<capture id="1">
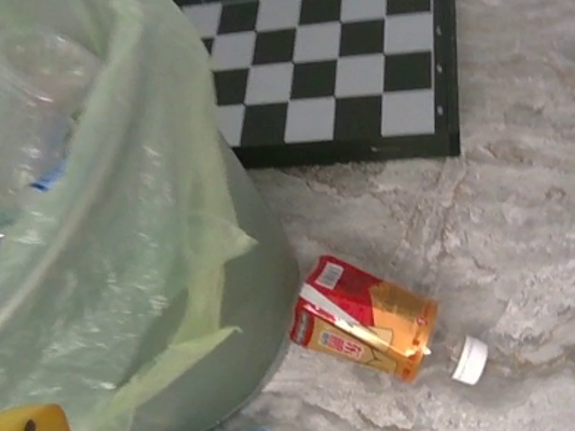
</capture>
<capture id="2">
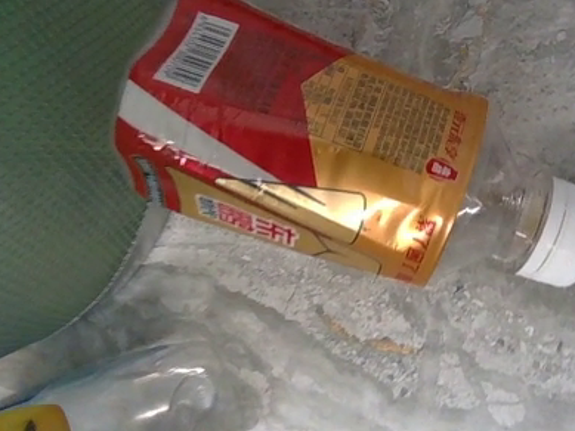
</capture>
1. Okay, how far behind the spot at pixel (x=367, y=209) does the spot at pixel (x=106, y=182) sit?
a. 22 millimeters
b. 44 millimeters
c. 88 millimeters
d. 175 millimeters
b
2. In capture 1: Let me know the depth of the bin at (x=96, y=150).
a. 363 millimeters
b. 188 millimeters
b
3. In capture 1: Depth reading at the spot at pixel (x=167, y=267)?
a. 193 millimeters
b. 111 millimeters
a
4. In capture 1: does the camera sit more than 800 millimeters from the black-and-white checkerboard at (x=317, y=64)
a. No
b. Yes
a
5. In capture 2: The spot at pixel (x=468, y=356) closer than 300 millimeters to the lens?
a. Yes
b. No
a
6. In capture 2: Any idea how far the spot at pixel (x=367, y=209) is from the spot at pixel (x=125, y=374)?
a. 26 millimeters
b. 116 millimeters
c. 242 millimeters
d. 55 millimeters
b
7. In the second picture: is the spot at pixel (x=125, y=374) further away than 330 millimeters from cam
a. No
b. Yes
a
